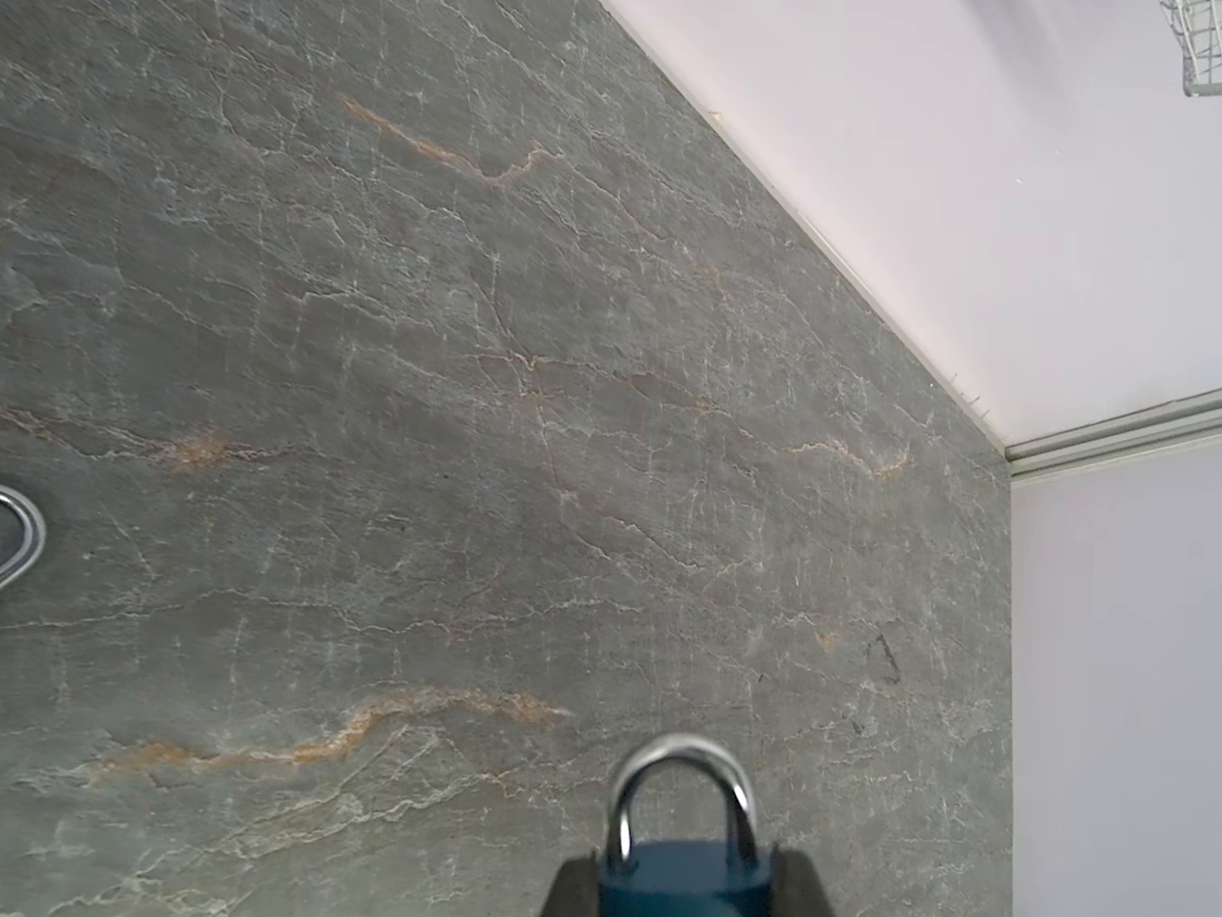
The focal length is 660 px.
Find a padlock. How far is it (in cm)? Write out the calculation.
Location: (680, 889)
Opposite edges: (599, 895), (770, 895)
Apparent span = 770 - 599 = 171 px
Actual span ≈ 2.2 cm
Distance = focal length * actual span / apparent span = 660 * 2.2 / 171 = 8.5 cm
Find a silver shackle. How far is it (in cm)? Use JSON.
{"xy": [673, 751], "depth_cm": 9.7}
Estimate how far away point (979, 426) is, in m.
0.717
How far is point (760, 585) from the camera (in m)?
0.434
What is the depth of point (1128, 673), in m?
0.631
